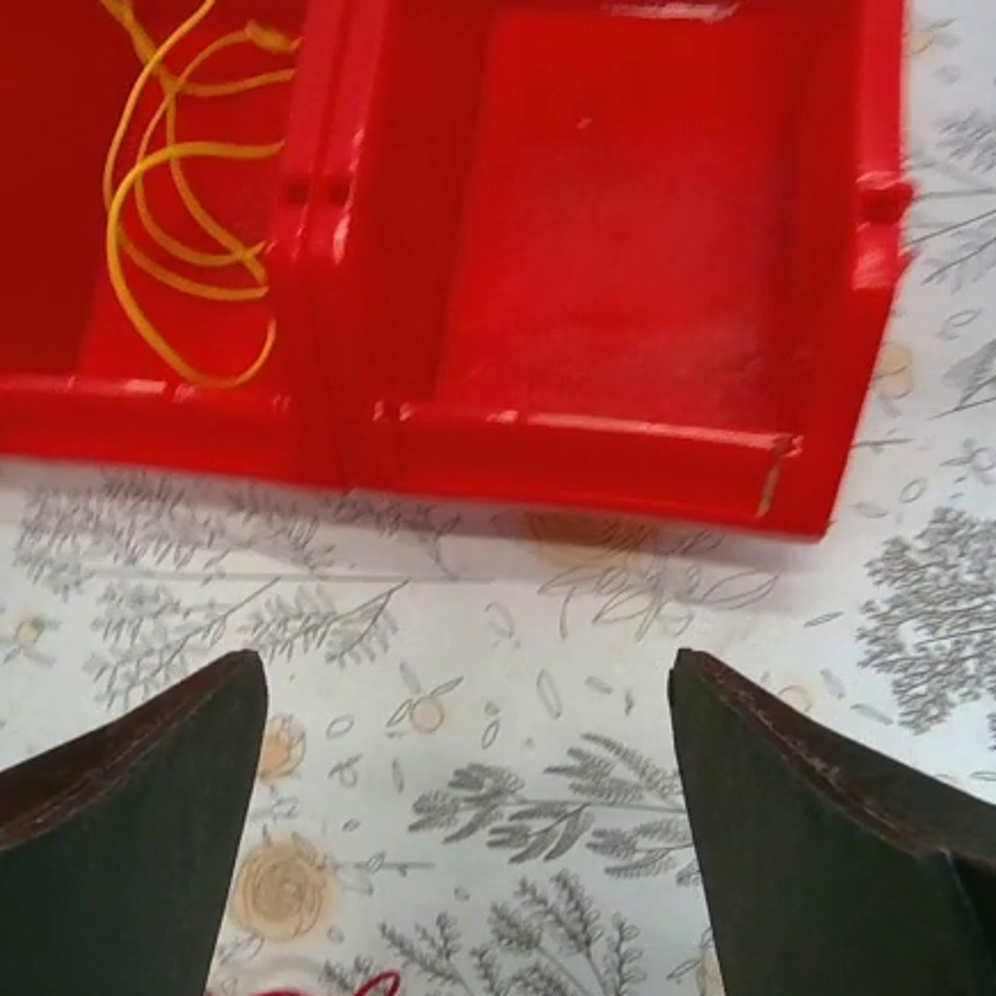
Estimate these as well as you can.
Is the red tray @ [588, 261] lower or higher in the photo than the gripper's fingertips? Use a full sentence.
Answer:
In the photo, the red tray @ [588, 261] appears higher than the gripper's fingertips.
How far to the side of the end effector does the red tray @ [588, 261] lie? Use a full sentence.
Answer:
Relative to the jaws, the side-to-side position of the red tray @ [588, 261] is 3.4 cm right.
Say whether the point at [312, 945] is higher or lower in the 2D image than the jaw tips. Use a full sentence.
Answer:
In the 2D image, the point at [312, 945] appears lower than the jaw tips.
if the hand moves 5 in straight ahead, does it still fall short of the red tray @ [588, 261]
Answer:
yep
